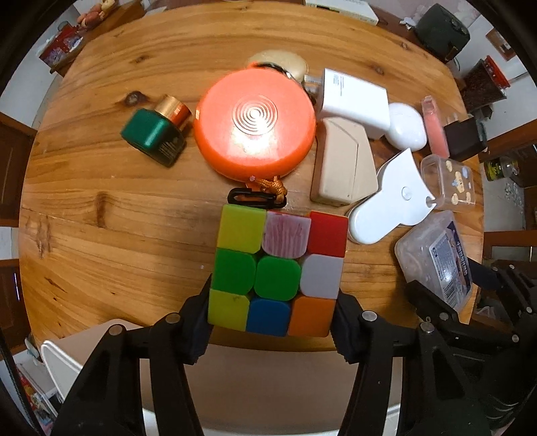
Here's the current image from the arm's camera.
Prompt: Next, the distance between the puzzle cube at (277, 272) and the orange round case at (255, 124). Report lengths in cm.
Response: 7.6

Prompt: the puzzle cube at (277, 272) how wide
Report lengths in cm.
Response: 5.0

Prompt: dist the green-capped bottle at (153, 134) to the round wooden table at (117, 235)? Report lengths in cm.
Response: 8.8

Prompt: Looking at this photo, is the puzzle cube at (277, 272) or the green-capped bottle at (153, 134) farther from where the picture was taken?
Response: green-capped bottle

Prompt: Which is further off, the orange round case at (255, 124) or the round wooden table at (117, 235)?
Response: round wooden table

